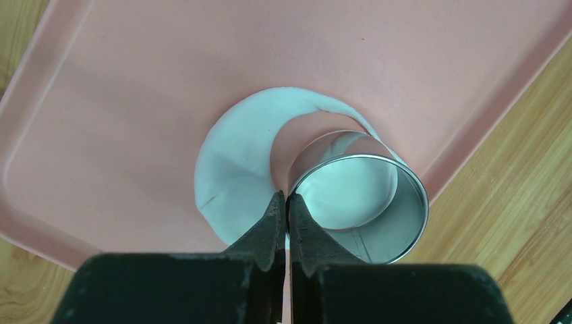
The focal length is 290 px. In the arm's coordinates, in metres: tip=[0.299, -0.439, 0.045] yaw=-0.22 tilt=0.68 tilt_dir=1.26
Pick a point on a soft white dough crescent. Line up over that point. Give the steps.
Soft white dough crescent: at (235, 190)
Going straight down, the gripper lands at: (285, 183)
Offset right in the image ≈ -0.028 m
Offset up in the image ≈ 0.002 m
Image right, in the arm's axes = (cos(yaw), sin(yaw)) = (cos(-0.22), sin(-0.22)) = (0.976, -0.218)
Image up, in the arm's axes = (-sin(yaw), cos(yaw)) = (0.218, 0.976)
Move = offset right · image right + offset up · image up = -0.028 · (0.976, -0.218) + 0.002 · (0.218, 0.976) = (-0.027, 0.008) m
Target = tip + move = (0.299, -0.439) + (-0.027, 0.008) = (0.272, -0.431) m
Distance to move = √((-0.027)² + 0.008²) = 0.028 m
Lined up already (within 0.02 m)? 0.028 ≥ 0.02, so no
